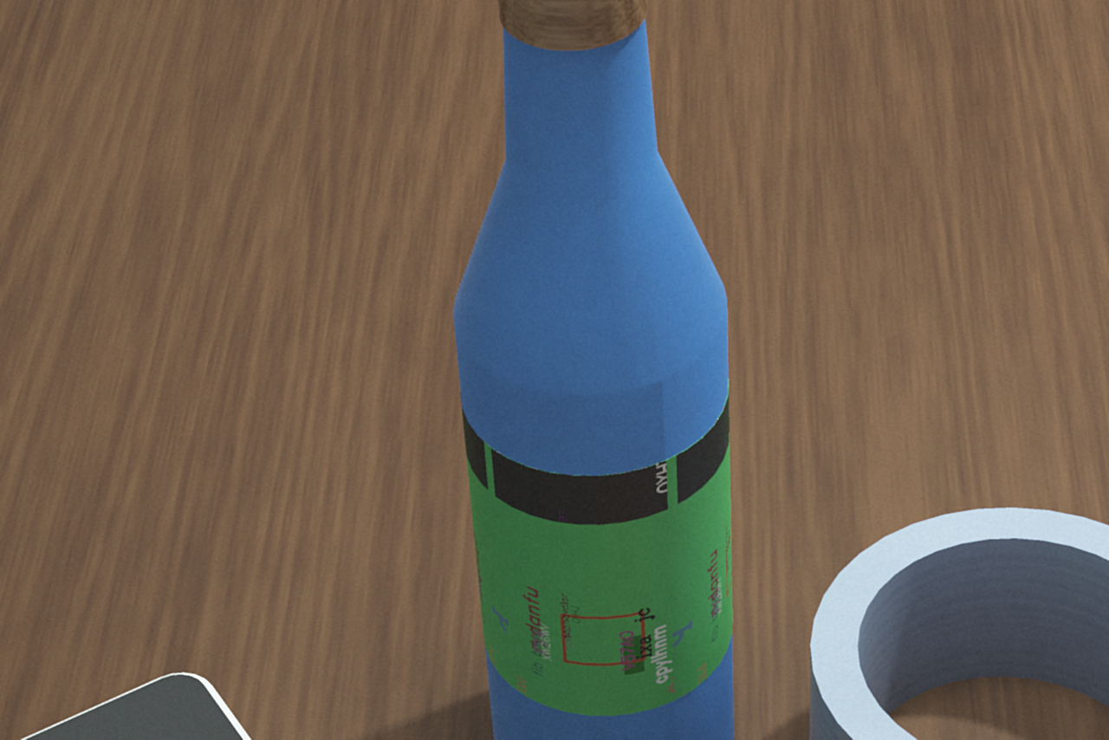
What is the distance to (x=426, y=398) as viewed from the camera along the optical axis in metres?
0.804

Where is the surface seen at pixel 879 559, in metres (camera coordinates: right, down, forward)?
(0.079, 0.046, 0.674)

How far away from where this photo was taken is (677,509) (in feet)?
2.022

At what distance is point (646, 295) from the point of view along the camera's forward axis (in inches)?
22.97

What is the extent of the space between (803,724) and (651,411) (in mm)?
138

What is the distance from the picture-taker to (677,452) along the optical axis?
0.606 m

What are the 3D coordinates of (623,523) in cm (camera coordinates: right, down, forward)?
(1.5, 3.4, 61.2)

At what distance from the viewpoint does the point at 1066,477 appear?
0.764 meters

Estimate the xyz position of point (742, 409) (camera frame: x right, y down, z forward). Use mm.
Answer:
(54, 11, 793)

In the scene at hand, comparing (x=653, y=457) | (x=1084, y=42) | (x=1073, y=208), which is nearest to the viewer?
(x=653, y=457)

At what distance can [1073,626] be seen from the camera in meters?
0.690

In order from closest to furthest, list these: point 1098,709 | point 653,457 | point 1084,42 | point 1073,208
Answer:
point 653,457 → point 1098,709 → point 1073,208 → point 1084,42

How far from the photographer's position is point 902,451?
2.546 feet

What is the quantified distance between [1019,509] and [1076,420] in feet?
0.342

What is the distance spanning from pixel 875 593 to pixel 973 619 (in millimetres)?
41

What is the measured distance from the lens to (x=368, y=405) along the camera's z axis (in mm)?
803

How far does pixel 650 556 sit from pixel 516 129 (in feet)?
0.352

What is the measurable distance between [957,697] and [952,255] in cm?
18.4

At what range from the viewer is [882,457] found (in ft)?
2.540

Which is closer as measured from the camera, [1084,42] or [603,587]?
[603,587]

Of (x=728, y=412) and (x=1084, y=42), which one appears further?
(x=1084, y=42)

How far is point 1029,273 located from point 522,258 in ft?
0.961
